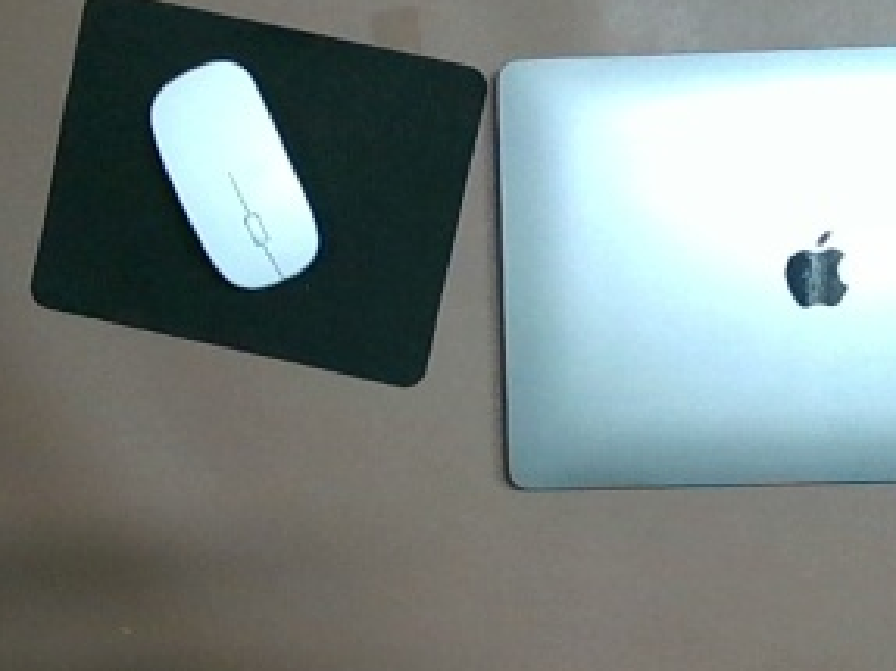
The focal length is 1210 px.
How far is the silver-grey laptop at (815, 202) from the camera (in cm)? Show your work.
True span ≈ 20.8 cm
Endpoints: (812, 51), (823, 478)
Apparent span = √((823 - 812)² + (478 - 51)²) = 427 px
Distance = focal length · true span / apparent span = 1210 · 20.8 / 427 = 58.9 cm
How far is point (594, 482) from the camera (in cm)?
60.7
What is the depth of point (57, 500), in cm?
63.0
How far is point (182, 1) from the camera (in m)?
0.601
